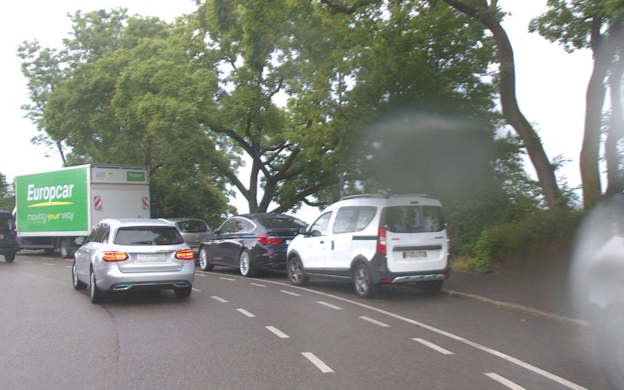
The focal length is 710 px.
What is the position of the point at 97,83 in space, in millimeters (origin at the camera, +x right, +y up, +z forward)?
(-8379, 4155, 28617)

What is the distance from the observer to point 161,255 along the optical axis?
40.2 ft

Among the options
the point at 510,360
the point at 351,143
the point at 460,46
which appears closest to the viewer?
the point at 510,360

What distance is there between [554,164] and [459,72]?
13.6 ft

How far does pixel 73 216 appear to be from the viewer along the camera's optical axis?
91.6 feet

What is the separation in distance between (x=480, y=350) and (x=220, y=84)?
57.6 ft

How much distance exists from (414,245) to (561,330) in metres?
3.87

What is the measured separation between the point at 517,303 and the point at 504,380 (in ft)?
17.3

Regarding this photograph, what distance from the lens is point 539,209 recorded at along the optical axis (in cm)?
1719

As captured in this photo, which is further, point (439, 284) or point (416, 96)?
point (416, 96)

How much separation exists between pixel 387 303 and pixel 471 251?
5.99 m

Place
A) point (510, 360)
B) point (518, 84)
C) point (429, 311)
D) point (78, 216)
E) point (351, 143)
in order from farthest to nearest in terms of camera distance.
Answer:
1. point (78, 216)
2. point (351, 143)
3. point (518, 84)
4. point (429, 311)
5. point (510, 360)

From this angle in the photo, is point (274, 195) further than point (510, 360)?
Yes

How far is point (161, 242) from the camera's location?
12.4 m

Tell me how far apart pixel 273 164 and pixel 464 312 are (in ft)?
80.9

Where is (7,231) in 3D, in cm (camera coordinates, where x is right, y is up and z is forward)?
(-1081, -126, 2604)

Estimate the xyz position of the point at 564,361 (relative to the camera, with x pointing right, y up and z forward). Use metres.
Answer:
(2.62, -1.66, 7.26)

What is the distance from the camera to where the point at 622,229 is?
17.6 ft

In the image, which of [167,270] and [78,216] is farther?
[78,216]

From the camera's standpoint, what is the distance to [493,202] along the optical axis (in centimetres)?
1877

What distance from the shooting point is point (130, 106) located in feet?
84.9

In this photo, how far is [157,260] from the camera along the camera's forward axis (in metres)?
12.3

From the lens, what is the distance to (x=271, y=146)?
3295 cm
